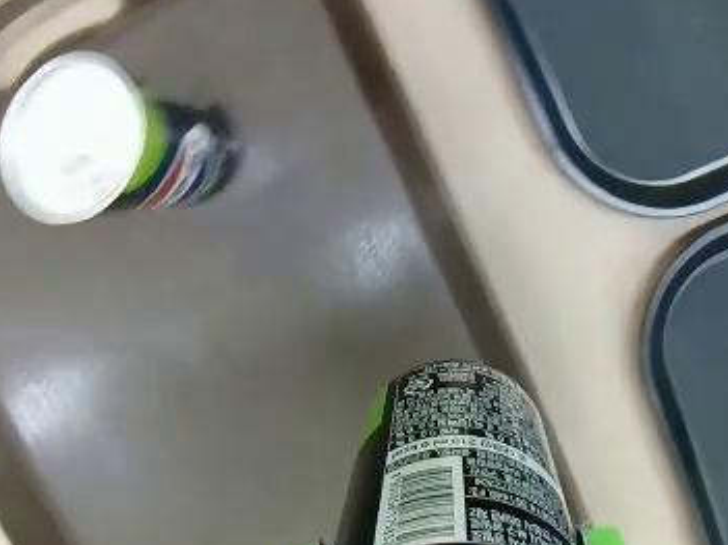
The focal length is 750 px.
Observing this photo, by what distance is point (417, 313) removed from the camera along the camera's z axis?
34.1cm

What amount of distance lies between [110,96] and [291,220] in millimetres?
131

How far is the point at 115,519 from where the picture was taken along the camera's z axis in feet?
1.240

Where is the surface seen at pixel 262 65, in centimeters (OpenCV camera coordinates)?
(-4.7, -9.5, 33.4)

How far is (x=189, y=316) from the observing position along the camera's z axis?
0.355 metres

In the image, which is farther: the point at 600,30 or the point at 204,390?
the point at 204,390

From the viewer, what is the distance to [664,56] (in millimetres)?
313

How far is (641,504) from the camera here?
344 millimetres

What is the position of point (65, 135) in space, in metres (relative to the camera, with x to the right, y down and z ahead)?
(-0.096, -0.045, 0.227)

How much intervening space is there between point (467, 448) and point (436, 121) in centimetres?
21.4

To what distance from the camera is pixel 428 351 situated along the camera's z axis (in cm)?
34.3

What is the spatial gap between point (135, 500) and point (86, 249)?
133 millimetres

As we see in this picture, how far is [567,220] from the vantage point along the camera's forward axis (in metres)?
0.331

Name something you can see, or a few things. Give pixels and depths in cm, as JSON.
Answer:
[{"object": "black Pepsi can", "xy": [457, 488], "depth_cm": 13.2}]

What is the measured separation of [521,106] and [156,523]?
0.914 ft

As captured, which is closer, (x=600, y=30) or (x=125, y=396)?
(x=600, y=30)

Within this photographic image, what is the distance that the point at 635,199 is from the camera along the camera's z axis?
0.323 m
